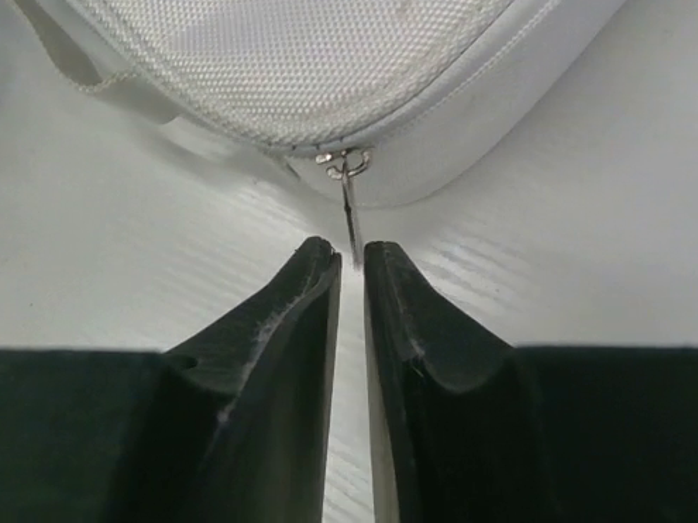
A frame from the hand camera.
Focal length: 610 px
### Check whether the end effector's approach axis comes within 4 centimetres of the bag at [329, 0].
nope

